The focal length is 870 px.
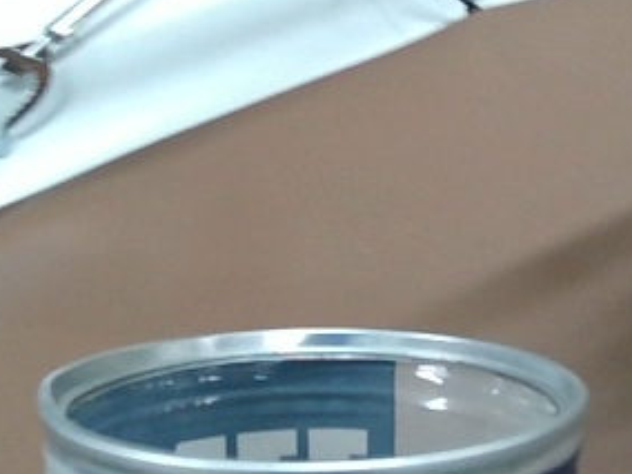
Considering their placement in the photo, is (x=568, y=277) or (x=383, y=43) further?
(x=383, y=43)

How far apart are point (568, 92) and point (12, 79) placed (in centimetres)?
49.0

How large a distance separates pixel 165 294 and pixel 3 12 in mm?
494

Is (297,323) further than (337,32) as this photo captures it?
No

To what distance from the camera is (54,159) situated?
2.287 feet

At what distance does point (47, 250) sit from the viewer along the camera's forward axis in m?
0.601

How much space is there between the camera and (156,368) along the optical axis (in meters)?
0.146

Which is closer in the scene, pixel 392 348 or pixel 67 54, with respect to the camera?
pixel 392 348

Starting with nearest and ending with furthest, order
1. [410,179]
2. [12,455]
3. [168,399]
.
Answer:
[168,399] < [12,455] < [410,179]

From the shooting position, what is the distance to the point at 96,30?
836 mm

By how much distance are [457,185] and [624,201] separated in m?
0.108

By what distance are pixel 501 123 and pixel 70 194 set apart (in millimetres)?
316

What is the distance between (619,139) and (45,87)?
484 mm

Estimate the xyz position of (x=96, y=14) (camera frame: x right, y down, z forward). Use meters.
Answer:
(-0.212, -0.216, 0.858)

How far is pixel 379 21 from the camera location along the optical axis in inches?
29.55

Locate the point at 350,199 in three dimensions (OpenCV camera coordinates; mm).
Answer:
(24, -25, 579)

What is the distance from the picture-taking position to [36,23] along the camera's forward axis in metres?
0.872

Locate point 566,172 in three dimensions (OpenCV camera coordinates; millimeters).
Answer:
(165, -43, 558)

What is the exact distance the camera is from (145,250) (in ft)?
1.916

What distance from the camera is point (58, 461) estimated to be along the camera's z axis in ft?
0.337

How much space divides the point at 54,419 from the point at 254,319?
41.4 centimetres

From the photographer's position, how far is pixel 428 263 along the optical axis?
0.524 metres

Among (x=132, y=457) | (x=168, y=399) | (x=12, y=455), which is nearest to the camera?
(x=132, y=457)
